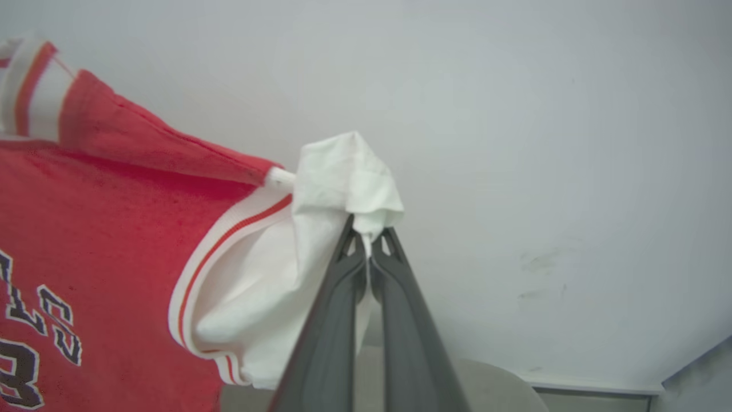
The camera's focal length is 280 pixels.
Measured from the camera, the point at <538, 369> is 61 cm away.
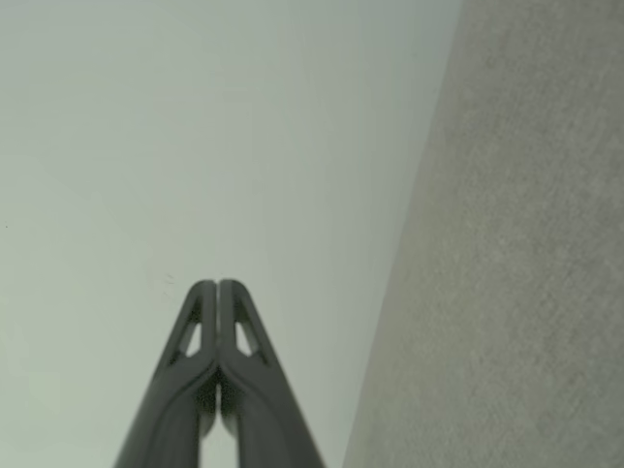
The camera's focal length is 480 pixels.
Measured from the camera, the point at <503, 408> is 25 cm away.
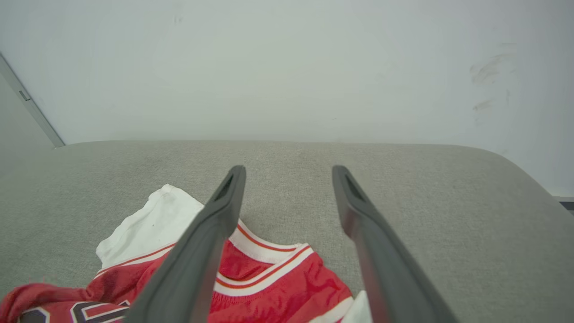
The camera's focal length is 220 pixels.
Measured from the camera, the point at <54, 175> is 43 cm away.
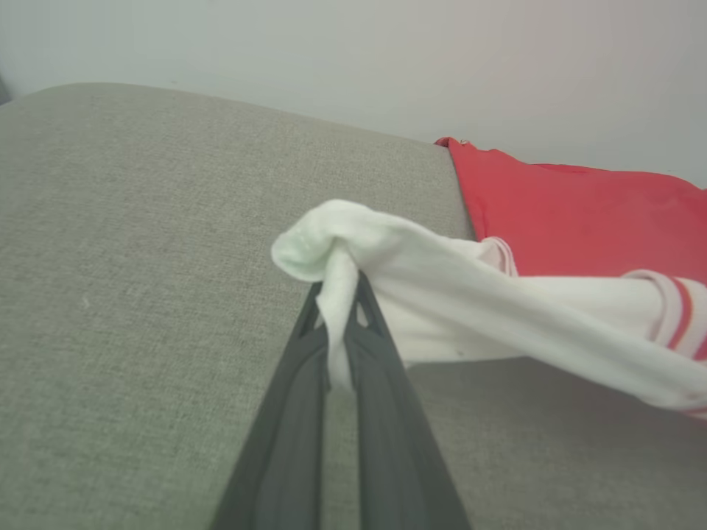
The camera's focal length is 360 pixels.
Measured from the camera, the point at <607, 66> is 43 cm away.
